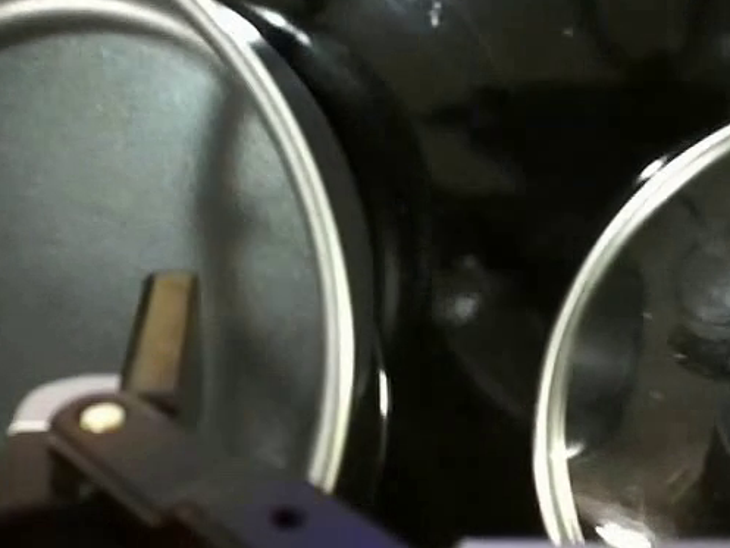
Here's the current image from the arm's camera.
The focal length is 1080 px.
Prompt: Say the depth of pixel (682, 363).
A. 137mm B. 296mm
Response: B

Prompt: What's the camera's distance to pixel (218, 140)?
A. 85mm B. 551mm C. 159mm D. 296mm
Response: D

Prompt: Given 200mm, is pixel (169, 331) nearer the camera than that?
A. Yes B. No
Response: A

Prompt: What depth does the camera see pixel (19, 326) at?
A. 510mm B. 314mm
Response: B

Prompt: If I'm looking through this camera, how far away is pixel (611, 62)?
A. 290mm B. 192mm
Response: A

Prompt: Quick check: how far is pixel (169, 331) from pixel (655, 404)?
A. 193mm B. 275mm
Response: A

